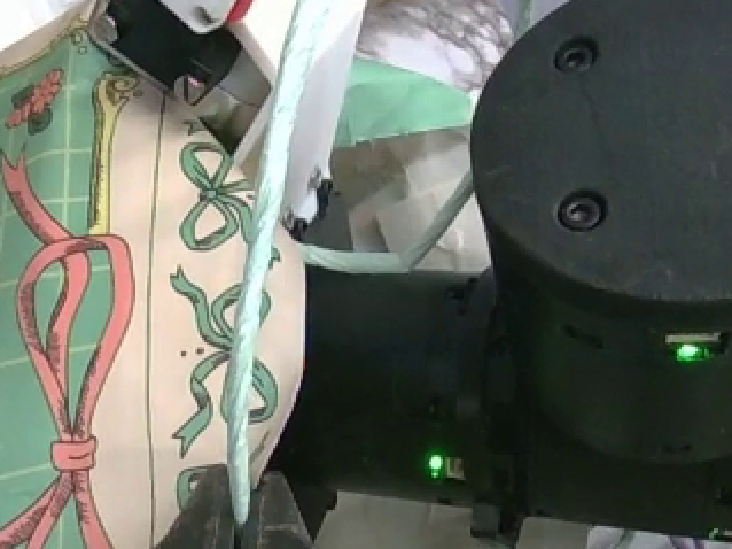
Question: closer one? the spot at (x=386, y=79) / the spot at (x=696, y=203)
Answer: spot at (x=696, y=203)

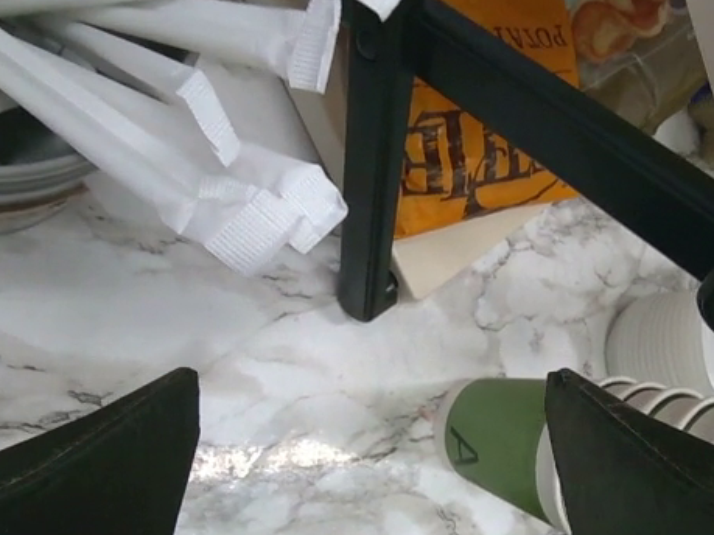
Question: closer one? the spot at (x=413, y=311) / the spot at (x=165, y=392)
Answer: spot at (x=165, y=392)

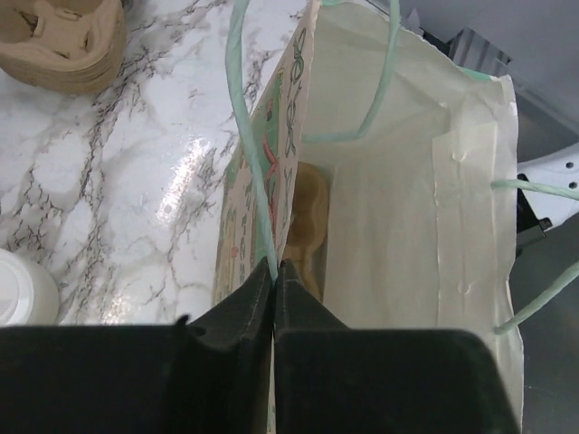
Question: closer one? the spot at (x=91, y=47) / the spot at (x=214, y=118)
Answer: spot at (x=91, y=47)

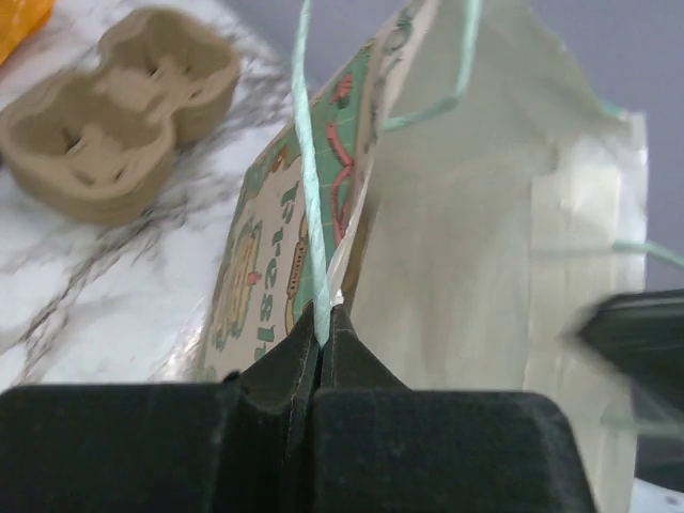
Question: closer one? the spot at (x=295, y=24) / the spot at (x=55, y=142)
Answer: spot at (x=55, y=142)

